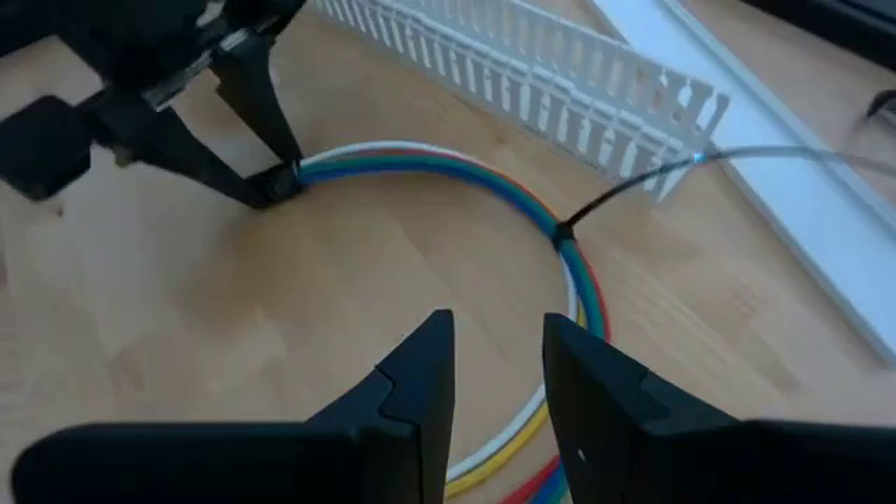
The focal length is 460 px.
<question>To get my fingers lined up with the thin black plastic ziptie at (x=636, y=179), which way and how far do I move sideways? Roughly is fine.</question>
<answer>Right by 9 cm</answer>
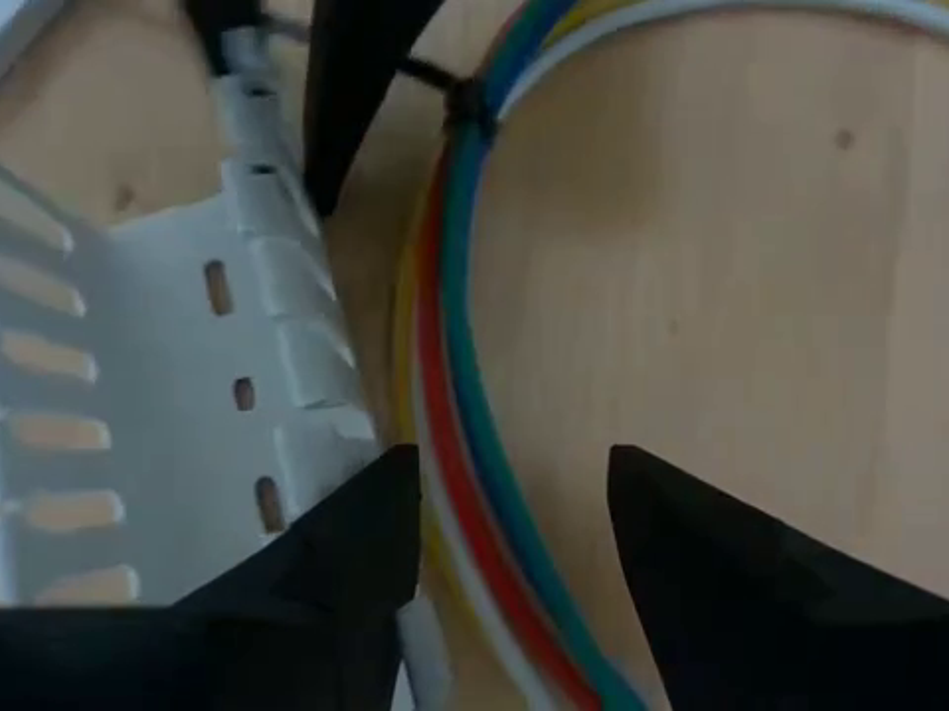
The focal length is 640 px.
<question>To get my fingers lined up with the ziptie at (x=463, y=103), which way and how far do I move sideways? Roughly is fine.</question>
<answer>Left by 1 cm</answer>
